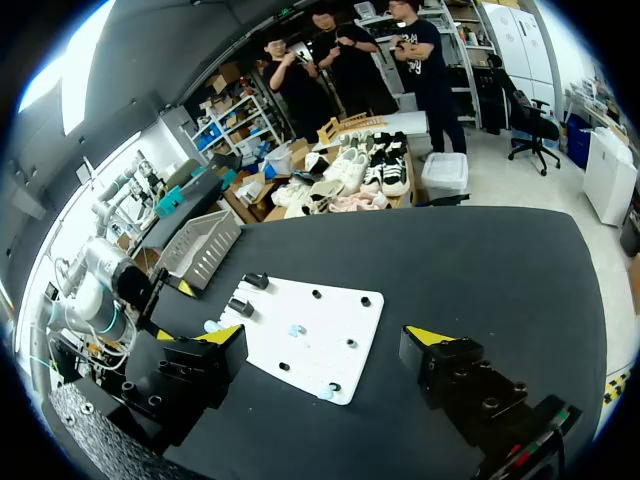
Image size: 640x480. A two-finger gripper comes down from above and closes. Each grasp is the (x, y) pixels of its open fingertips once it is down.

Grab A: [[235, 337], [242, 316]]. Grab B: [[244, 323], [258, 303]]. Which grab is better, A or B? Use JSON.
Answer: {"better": "B", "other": "finger_hits_object"}

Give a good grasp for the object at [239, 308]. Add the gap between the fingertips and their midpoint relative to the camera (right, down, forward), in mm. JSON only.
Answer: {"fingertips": [[236, 318], [247, 299]], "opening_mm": 42, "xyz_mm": [-154, 108, 362]}

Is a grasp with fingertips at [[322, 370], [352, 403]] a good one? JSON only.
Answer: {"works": true}

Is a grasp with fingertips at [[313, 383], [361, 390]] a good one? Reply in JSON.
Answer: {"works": true}

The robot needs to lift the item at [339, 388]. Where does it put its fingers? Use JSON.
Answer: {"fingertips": [[317, 381], [357, 391]]}

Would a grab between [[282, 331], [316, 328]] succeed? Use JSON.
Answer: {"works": true}

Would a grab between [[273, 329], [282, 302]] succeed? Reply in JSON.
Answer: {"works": false, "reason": "misses"}

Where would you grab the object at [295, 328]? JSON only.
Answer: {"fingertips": [[292, 342], [304, 320]]}

